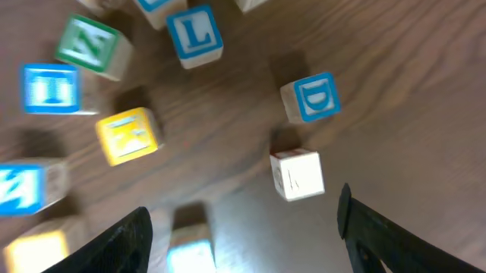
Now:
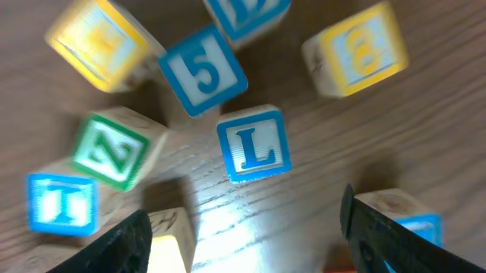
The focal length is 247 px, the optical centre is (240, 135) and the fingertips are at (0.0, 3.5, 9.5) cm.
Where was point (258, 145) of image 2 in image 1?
[197, 31]
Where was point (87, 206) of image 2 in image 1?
[73, 89]
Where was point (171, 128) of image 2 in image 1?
[133, 43]
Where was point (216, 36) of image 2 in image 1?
out of view
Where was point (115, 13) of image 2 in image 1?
out of view
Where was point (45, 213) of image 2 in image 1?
[38, 97]
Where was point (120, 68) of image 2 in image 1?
out of view
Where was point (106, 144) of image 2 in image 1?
[85, 36]
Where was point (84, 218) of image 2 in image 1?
[71, 100]
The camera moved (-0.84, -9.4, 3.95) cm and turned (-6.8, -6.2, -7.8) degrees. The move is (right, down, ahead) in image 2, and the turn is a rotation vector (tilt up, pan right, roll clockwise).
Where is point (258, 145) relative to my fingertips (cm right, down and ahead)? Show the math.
Same point in image 1: (197, 31)
Lens distortion: small
With the camera's turn undone = (197, 31) rotated by (6.8, 6.2, 7.8) degrees = (240, -8)
Parallax in y = -8 - 145 = -153 px
Pixels from centre = -8 - 135 = -143 px
Depth = (focal length · move down - pixels from centre · move ahead) / parallax = (247 · (-9.4) - (-143) · 3.95) / (-153) = (-2321.8 - (-564.85)) / (-153) = -1756.95 / (-153) = 11.5 cm
Right of the camera = (x - centre x) · depth / focal length = (258 - 240) · 11.5 / 247 = 0.8 cm
Down from the camera = (y - centre y) · depth / focal length = (145 - 135) · 11.5 / 247 = 0.5 cm
From the fingertips = (right, down, depth) - fingertips = (0.8, 0.5, 11.5) - (0.0, 3.5, 9.5) = (0.8, -3.0, 2.0) cm
Between the fingers? no
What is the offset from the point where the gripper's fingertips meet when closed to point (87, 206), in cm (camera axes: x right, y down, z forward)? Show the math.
Same point in image 1: (73, 89)
Lens distortion: small
With the camera's turn undone = (73, 89) rotated by (6.8, 6.2, 7.8) degrees = (114, 42)
Parallax in y = 42 - 206 = -164 px
Pixels from centre = 42 - 135 = -93 px
Depth = (focal length · move down - pixels from centre · move ahead) / parallax = (247 · (-9.4) - (-93) · 3.95) / (-164) = (-2321.8 - (-367.35)) / (-164) = -1954.45 / (-164) = 11.9 cm
Right of the camera = (x - centre x) · depth / focal length = (87 - 240) · 11.9 / 247 = -7.4 cm
Down from the camera = (y - centre y) · depth / focal length = (206 - 135) · 11.9 / 247 = 3.4 cm
From the fingertips = (right, down, depth) - fingertips = (-7.4, 3.4, 11.9) - (0.0, 3.5, 9.5) = (-7.4, -0.1, 2.4) cm
Between the fingers? no
